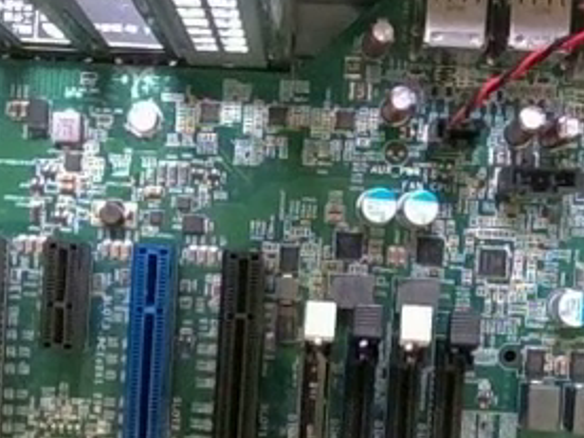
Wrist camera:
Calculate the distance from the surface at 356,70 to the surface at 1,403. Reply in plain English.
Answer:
The segment joining the surface at 356,70 and the surface at 1,403 has a length of 11.5 cm.
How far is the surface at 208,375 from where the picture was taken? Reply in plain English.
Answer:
From the lens, the surface at 208,375 is about 19.4 cm away.
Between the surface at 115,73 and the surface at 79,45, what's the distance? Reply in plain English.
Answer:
The distance from the surface at 115,73 to the surface at 79,45 is 1.1 cm.
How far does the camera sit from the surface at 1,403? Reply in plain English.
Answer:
The distance between the camera and the surface at 1,403 comes out to 19.4 cm.
